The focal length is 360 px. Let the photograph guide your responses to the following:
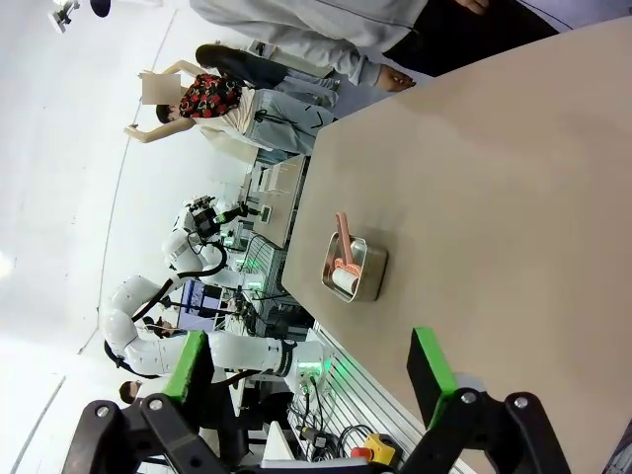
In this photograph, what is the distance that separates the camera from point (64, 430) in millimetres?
2594

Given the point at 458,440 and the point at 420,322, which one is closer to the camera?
the point at 458,440

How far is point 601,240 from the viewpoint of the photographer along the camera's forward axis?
0.953 ft

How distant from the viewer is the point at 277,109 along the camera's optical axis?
73.85 inches

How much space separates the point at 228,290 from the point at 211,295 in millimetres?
157

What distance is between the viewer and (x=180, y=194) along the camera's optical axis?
16.397ft

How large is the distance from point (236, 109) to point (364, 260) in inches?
59.01

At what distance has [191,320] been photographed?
3062 millimetres

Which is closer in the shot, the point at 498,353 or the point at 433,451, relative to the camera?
the point at 433,451

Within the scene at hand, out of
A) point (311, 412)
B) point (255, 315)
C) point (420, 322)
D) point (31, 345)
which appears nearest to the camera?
point (420, 322)

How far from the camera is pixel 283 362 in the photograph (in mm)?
1114

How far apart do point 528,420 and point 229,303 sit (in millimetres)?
3088

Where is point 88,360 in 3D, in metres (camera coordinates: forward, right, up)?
(4.130, -3.230, -1.660)

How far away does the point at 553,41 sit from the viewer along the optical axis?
0.36 metres

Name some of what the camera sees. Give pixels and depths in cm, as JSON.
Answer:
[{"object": "pan", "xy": [373, 274], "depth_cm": 66.9}, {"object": "table", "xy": [495, 198], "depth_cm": 45.4}]

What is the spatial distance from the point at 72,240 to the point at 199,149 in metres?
2.43

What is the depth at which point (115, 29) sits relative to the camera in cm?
395.1

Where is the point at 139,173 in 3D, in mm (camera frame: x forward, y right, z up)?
(4742, -2607, 1026)
